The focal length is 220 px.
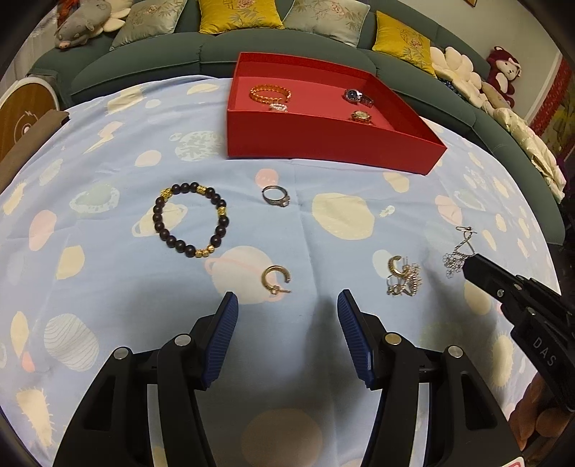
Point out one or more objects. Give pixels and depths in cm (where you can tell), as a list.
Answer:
- silver ring (276, 196)
- gold bracelet (270, 94)
- dark bead bracelet (191, 220)
- gold hoop earring (276, 279)
- red tray (323, 144): 18.7 cm

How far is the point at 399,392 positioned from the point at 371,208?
0.160 metres

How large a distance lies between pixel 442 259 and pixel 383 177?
103 millimetres

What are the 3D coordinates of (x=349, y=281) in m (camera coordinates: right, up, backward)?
(0.041, -0.028, -0.148)

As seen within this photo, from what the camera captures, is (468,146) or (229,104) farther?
(468,146)

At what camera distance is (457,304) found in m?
0.151

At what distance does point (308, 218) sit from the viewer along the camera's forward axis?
0.169 metres

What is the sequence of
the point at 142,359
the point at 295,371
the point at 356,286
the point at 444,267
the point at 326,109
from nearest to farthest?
the point at 142,359 → the point at 295,371 → the point at 356,286 → the point at 444,267 → the point at 326,109

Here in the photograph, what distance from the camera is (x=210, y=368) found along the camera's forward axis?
0.071 meters

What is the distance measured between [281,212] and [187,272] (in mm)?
81

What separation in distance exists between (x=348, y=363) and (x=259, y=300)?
69mm

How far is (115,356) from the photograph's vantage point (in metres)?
0.058

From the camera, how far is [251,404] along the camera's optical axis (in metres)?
0.099

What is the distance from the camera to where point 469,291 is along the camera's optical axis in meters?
0.160

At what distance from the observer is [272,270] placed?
0.471 ft

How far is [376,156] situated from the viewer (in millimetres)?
204

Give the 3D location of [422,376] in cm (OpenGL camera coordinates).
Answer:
(4.9, -5.0, -6.0)
